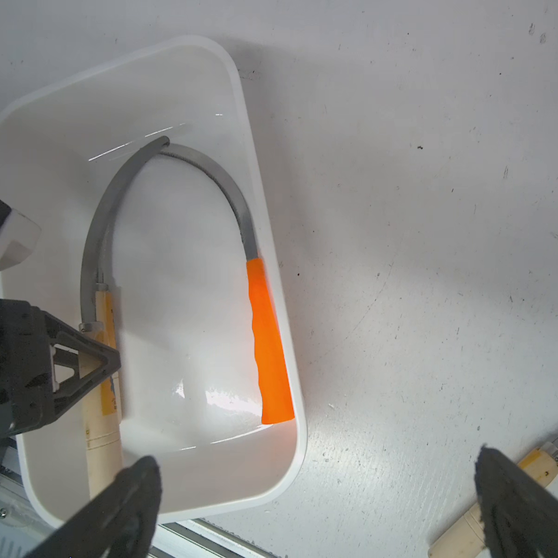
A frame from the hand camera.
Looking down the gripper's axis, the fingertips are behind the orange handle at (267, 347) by 17cm.
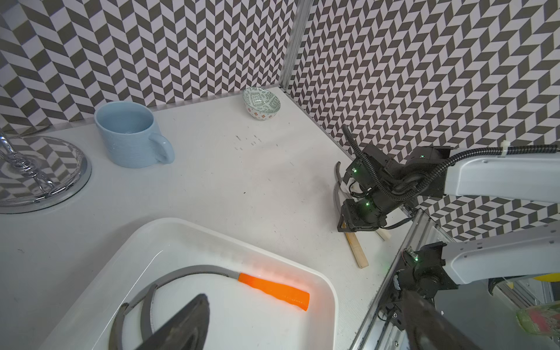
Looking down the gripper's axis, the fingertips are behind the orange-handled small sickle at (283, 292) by 19cm.
